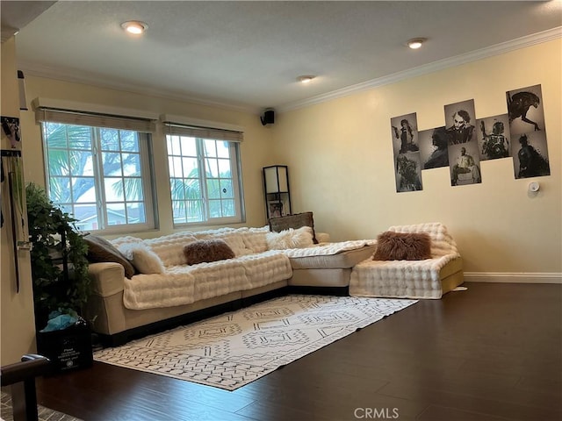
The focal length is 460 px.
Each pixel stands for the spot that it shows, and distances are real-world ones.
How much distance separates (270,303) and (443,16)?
3010mm

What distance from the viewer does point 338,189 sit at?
6078 mm

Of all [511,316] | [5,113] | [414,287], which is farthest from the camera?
[414,287]

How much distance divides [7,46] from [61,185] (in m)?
1.77

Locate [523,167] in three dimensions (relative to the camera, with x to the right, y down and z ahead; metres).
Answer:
(2.46, -0.44, 4.66)

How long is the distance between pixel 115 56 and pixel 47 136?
1.01 metres

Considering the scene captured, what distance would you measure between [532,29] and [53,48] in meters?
4.33

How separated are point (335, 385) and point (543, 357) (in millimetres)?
1152

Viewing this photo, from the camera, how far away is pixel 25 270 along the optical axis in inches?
114

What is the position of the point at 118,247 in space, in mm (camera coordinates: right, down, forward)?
(-1433, 330, 4062)

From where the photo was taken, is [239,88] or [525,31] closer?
[525,31]

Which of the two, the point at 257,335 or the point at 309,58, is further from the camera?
the point at 309,58

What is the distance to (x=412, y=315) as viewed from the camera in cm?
367

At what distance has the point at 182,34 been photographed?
378cm

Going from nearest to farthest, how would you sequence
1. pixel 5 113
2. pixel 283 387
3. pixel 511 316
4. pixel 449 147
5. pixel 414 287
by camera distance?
pixel 283 387 < pixel 5 113 < pixel 511 316 < pixel 414 287 < pixel 449 147

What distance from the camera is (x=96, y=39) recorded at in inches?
147

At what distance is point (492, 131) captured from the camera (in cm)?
484

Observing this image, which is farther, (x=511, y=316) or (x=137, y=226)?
(x=137, y=226)

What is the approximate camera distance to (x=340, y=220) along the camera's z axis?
19.9 feet

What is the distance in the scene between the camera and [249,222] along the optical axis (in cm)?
632

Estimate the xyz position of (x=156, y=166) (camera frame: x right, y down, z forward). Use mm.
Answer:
(-1408, -503, 5207)

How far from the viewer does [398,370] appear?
95.6 inches

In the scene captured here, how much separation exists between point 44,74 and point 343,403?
156 inches
